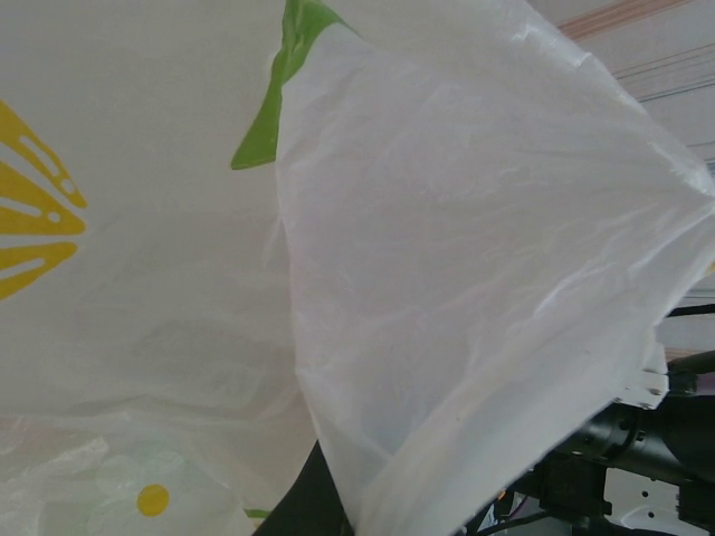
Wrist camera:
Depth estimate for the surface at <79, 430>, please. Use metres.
0.224 metres
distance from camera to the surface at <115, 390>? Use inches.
9.6 inches
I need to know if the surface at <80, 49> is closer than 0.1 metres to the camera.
No
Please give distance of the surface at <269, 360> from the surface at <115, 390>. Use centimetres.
10.2 centimetres
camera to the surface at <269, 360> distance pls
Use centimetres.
31.4 centimetres
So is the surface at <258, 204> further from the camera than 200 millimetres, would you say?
Yes
